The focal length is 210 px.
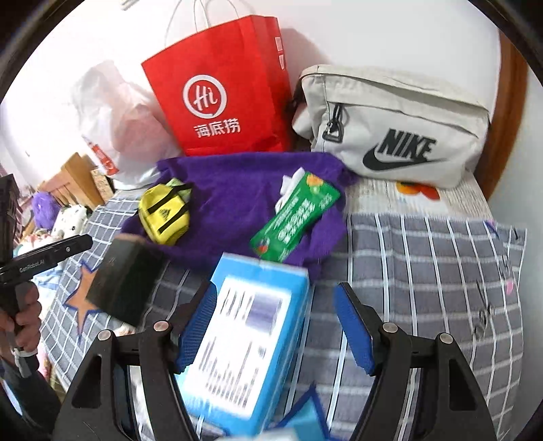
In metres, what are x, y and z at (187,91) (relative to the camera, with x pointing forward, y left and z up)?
(0.276, 0.152, 0.238)

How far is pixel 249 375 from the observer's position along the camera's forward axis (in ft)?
0.436

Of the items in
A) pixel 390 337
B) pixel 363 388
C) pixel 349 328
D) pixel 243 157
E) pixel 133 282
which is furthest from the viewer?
pixel 243 157

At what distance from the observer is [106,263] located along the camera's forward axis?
0.224 meters

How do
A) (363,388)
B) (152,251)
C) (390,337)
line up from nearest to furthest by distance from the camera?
(390,337) < (363,388) < (152,251)

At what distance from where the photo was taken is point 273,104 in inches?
11.03

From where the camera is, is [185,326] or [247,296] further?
[247,296]

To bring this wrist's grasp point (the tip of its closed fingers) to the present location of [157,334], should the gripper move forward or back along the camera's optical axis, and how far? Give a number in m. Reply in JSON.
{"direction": "back", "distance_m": 0.065}

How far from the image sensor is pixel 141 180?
1.297 feet

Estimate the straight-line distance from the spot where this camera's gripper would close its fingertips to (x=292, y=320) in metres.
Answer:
0.048

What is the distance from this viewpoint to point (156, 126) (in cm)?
36.5

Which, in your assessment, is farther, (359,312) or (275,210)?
(275,210)

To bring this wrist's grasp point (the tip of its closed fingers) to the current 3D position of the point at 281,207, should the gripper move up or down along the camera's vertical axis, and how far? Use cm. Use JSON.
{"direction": "up", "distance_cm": 6.8}

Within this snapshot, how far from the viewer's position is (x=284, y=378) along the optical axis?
16.0 cm

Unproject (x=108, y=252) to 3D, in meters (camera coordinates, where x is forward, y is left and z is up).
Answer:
(0.238, 0.251, -0.033)

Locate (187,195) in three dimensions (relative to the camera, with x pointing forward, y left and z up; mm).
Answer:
(331, 150, 60)

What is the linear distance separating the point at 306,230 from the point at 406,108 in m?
0.230

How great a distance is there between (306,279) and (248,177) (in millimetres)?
240

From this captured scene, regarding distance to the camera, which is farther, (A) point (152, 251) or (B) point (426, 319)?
(A) point (152, 251)

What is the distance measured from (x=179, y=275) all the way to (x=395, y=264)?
0.925 feet

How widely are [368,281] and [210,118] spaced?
13.74 inches

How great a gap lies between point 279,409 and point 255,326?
10.0 cm

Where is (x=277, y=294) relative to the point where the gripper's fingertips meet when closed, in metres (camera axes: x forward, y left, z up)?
(0.041, 0.000, -0.017)

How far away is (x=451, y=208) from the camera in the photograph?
0.250m

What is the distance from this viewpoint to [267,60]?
23.1cm

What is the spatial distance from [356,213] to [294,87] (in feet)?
0.897

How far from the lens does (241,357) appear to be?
14.2 centimetres
